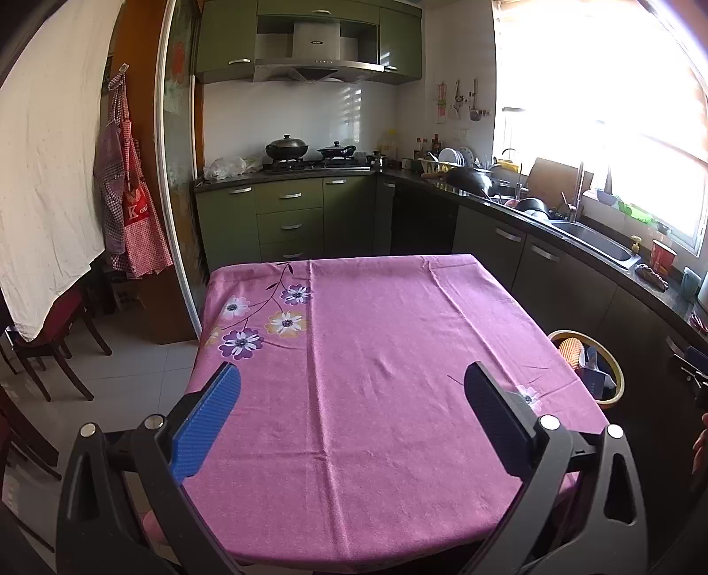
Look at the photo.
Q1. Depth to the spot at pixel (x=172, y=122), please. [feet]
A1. 3.3 feet

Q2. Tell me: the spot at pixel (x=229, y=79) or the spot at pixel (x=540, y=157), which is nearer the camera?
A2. the spot at pixel (x=540, y=157)

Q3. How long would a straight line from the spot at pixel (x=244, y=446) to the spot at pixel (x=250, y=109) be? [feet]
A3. 7.6 feet

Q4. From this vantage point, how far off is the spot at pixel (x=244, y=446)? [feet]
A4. 0.8 feet

